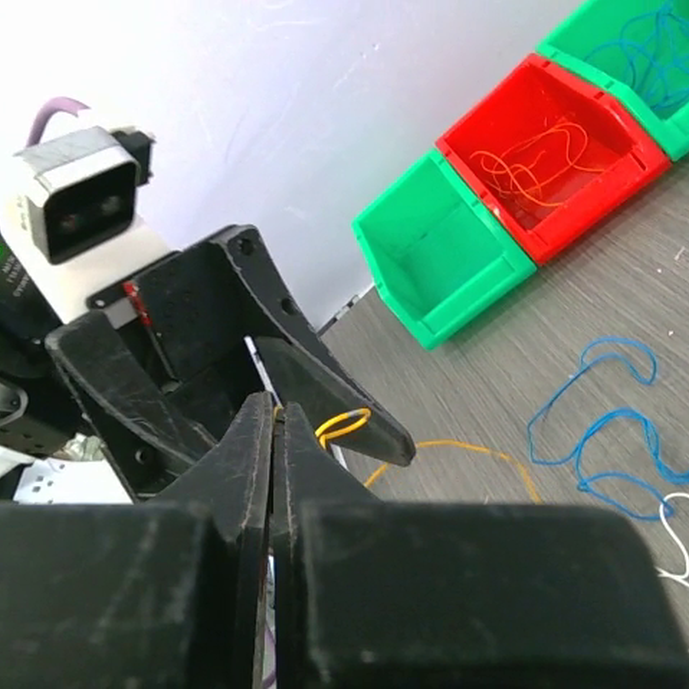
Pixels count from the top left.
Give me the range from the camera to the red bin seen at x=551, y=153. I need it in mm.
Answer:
About 550 mm
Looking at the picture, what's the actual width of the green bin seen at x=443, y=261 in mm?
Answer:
About 117 mm
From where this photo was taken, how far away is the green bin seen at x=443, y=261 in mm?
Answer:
About 603 mm
